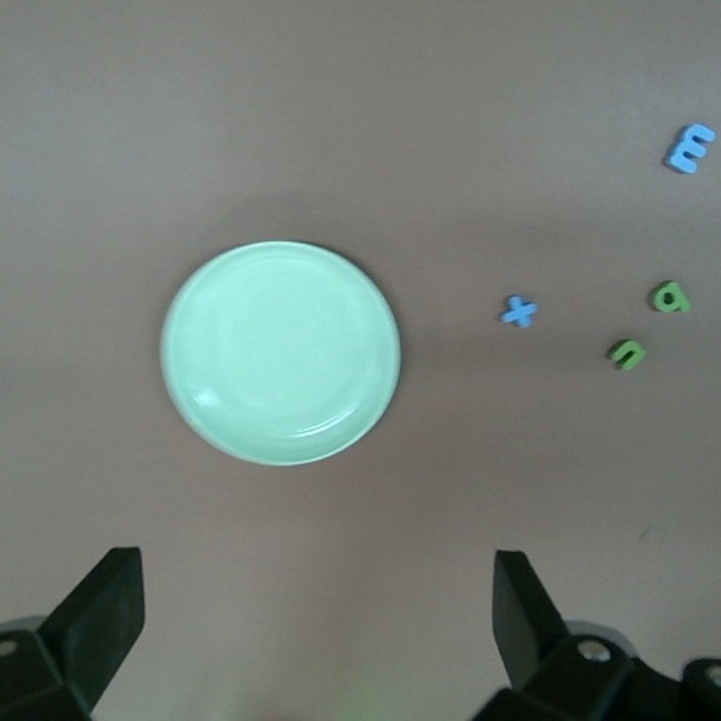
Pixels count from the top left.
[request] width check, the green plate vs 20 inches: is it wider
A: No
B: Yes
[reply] A
